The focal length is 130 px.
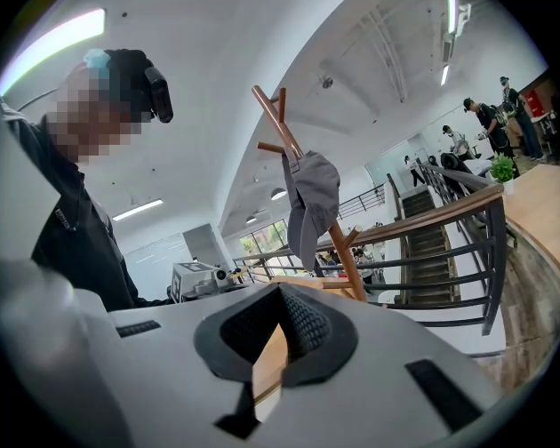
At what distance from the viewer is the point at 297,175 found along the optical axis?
0.284 m

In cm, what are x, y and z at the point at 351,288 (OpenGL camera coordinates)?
(19.4, -17.7, -32.2)

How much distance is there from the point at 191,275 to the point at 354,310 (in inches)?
8.40

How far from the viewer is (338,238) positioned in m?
0.320

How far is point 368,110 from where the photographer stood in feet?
8.488

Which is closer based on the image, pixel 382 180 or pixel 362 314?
pixel 362 314

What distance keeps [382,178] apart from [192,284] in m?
6.234

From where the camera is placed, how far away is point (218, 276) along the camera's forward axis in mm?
204

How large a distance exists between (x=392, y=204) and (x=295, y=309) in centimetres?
477.0

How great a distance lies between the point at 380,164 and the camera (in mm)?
4318

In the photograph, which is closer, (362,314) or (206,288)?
(362,314)

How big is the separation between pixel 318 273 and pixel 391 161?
18.314ft

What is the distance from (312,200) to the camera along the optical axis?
11.14 inches

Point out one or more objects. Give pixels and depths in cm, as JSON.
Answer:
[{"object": "rack", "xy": [285, 132], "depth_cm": 32.3}, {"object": "cap", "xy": [311, 205], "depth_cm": 28.4}]

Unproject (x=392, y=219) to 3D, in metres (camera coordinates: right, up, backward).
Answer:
(3.140, 0.121, -3.106)

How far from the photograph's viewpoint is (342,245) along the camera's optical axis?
12.50 inches

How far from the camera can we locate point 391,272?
247.3cm

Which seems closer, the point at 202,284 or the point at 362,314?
the point at 362,314
